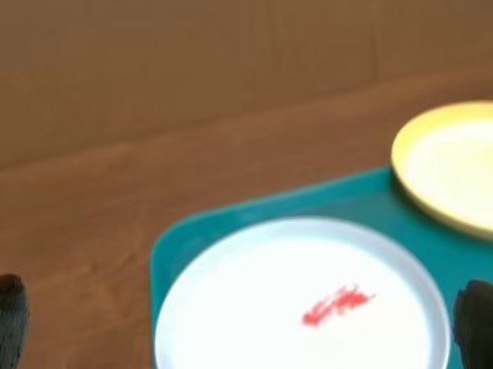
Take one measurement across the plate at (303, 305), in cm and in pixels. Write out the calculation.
Actual span ≈ 18.7 cm
Edges: (165, 301), (443, 301)
Span in the image = 443 - 165 = 278 px
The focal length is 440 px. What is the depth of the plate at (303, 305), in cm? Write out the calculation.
Depth = focal length × actual span / span in the image = 440 × 18.7 / 278 = 29.6 cm
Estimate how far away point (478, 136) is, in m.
0.44
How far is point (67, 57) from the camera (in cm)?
57.4
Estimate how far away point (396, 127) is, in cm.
53.3
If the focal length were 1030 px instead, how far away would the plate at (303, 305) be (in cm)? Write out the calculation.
Depth = focal length × actual span / span in the image = 1030 × 18.7 / 278 = 69.3 cm
